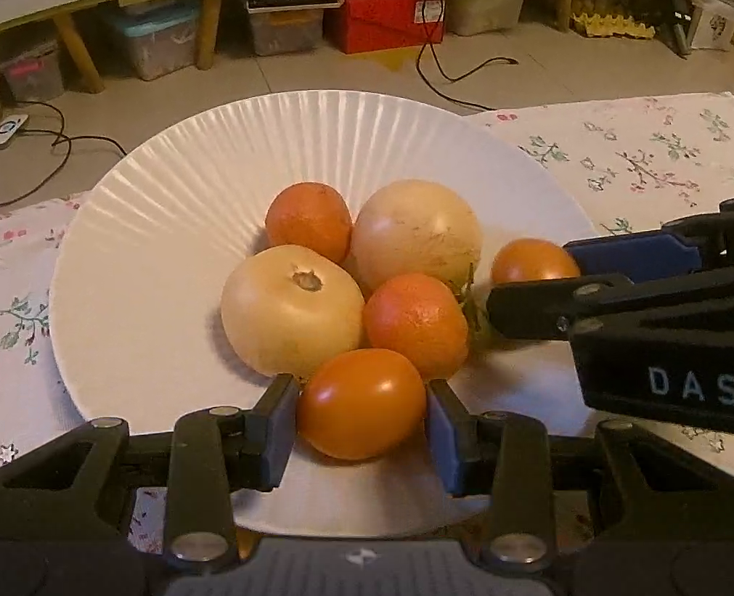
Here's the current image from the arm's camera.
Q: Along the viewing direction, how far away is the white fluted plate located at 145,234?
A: Its depth is about 20.6 cm.
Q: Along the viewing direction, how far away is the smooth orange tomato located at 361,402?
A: Its depth is about 14.2 cm.
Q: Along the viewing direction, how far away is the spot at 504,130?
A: Its depth is about 31.2 cm.
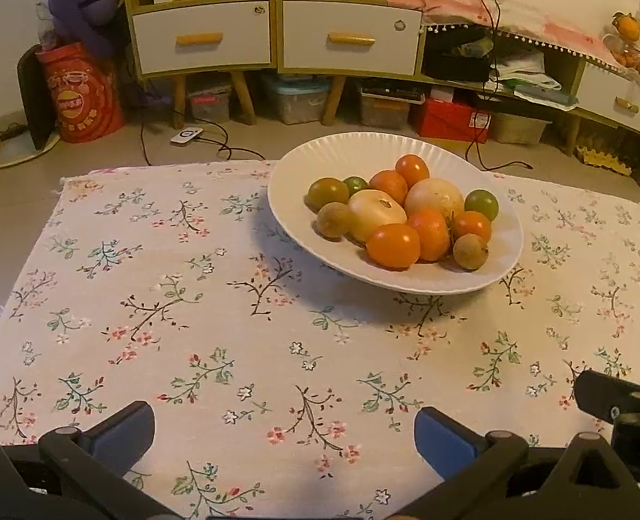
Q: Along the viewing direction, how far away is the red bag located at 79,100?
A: Its depth is about 102.2 cm.
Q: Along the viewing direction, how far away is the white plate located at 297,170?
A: Its depth is about 34.7 cm.
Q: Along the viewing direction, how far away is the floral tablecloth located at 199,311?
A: Its depth is about 27.5 cm.
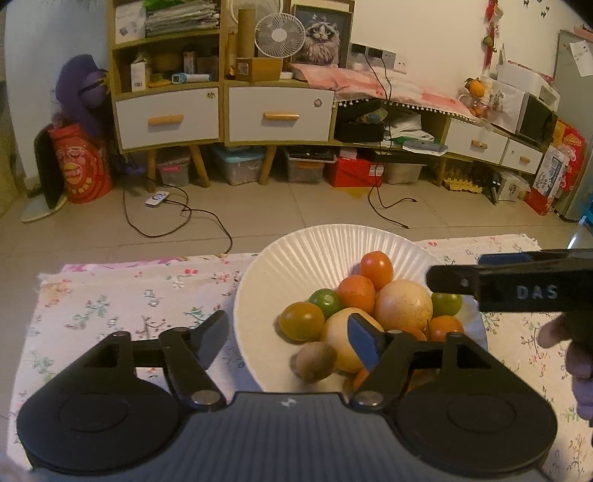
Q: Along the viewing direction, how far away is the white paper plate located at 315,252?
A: Its depth is about 25.7 cm.
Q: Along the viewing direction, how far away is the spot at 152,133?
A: Its depth is about 79.6 cm.
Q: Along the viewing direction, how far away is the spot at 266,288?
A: Its depth is about 21.8 cm.
